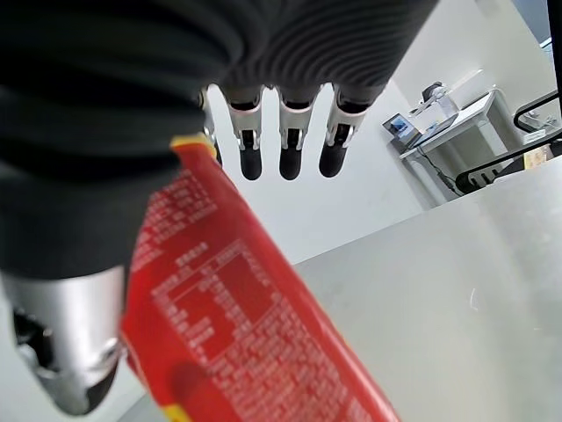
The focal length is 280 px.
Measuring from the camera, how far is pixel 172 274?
0.266ft

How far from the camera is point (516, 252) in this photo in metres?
0.243

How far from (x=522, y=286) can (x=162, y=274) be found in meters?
0.268

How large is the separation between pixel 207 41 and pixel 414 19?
5.0 cm

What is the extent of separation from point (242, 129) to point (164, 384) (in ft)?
0.407

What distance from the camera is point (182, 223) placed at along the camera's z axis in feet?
0.282

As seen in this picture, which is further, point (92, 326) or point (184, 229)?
point (184, 229)

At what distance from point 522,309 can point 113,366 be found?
0.262m

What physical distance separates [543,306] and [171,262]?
25.5 cm

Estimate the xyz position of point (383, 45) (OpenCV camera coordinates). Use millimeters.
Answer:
(29, -45, 70)

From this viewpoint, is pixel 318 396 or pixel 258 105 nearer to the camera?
pixel 318 396

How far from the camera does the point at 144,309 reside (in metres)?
0.077

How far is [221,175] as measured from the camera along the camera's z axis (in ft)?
0.310

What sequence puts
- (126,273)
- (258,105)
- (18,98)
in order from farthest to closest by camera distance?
(258,105), (126,273), (18,98)

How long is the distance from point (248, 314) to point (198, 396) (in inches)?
0.96

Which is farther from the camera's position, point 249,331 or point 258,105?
point 258,105

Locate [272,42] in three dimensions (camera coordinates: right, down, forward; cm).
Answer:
(0.1, -4.3, 6.6)

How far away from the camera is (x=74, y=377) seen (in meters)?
0.063

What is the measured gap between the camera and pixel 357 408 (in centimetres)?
8.0

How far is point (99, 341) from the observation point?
0.063 metres

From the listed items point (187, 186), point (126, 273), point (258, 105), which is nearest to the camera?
point (126, 273)

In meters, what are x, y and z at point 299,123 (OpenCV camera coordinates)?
(0.017, -0.055, 0.152)

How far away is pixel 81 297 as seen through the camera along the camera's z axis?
2.21 inches
